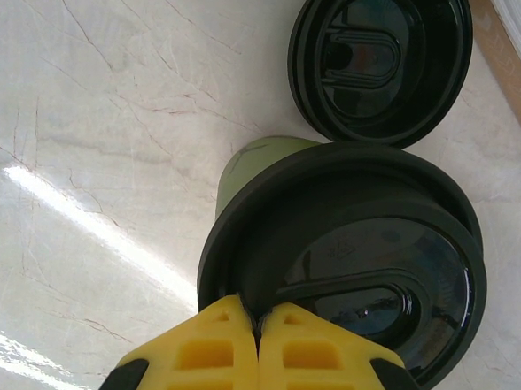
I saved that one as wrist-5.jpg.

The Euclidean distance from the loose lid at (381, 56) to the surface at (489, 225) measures 6.2in.
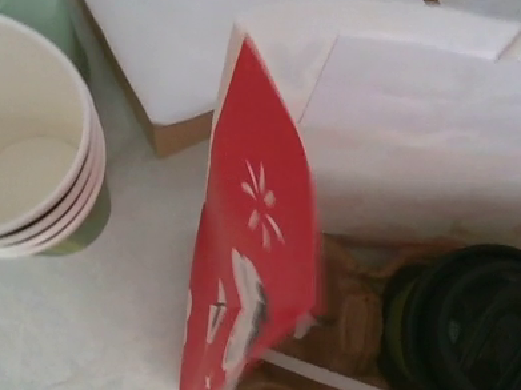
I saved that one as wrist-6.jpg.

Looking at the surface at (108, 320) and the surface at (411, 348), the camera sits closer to the surface at (411, 348).
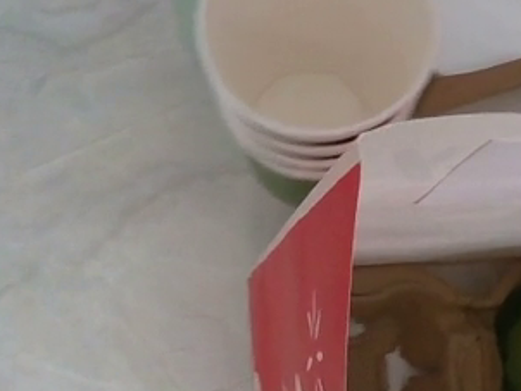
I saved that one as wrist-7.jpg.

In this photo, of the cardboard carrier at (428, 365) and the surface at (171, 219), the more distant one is the surface at (171, 219).
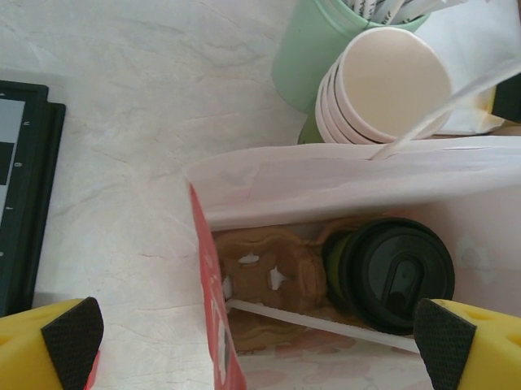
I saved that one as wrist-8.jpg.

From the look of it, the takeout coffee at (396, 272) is 9.1in from the camera.
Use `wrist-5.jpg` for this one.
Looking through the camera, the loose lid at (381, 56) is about 6.9in away.
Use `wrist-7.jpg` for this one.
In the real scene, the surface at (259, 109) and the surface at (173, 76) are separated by 3.4in, point to point.
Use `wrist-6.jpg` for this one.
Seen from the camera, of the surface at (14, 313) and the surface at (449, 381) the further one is the surface at (14, 313).
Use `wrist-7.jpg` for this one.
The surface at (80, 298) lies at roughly 15.1in from the camera.
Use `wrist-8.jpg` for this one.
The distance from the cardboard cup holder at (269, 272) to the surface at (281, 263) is 0.6in.
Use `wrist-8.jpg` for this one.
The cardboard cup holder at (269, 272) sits 12.6in from the camera.
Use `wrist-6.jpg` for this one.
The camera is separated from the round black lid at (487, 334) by 9.2in.
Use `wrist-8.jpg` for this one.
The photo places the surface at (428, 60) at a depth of 9.4in.
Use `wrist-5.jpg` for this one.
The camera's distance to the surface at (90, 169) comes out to 7.2in.
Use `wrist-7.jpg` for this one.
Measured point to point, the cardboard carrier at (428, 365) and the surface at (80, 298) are 7.6in apart.
